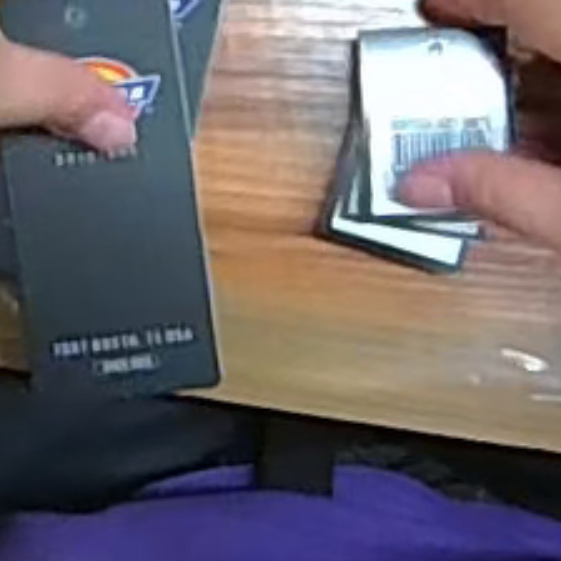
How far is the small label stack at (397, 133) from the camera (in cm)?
37.3
